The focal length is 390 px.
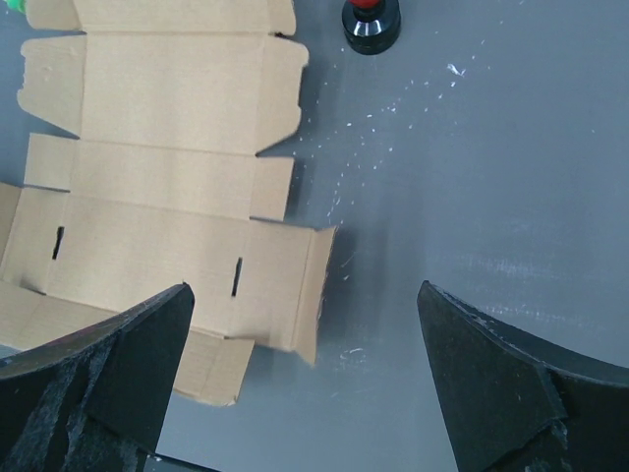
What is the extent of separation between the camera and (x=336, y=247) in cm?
27.9

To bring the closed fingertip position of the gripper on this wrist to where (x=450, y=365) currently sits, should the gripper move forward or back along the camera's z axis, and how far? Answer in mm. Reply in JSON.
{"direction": "back", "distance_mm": 32}

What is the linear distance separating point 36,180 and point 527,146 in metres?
0.398

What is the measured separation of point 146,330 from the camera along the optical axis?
0.354 ft

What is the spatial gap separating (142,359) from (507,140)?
0.828 feet

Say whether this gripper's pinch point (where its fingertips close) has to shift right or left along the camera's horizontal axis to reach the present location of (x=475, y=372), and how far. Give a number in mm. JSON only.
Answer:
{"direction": "right", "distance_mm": 46}

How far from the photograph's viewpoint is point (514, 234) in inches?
9.87

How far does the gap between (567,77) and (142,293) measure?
34.7cm

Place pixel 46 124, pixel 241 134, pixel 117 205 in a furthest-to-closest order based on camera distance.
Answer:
pixel 46 124, pixel 117 205, pixel 241 134

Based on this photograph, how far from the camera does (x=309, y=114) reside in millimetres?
292

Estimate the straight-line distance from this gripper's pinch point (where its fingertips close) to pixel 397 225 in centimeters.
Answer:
13.9

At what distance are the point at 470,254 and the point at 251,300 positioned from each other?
0.159 metres

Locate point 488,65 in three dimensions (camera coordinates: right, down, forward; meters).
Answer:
(0.120, -0.119, 0.262)

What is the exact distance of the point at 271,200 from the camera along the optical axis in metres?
0.282

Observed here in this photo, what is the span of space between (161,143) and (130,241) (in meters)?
0.086

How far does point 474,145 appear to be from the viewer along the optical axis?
0.856 ft

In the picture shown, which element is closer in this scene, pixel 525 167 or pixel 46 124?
pixel 525 167

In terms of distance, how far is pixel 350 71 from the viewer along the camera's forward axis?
0.940 feet

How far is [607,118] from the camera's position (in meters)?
0.242

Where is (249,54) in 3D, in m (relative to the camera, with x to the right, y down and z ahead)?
(-0.050, -0.141, 0.292)

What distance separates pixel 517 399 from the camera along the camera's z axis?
0.263ft

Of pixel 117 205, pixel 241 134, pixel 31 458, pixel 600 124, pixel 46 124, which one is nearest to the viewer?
pixel 31 458

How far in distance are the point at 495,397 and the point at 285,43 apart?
0.260 m

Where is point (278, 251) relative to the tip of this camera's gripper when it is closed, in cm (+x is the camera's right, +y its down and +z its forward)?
(-2.3, -1.1, 13.8)

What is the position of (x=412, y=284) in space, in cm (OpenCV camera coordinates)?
(6.7, 3.1, 26.4)

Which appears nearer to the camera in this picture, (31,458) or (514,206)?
(31,458)
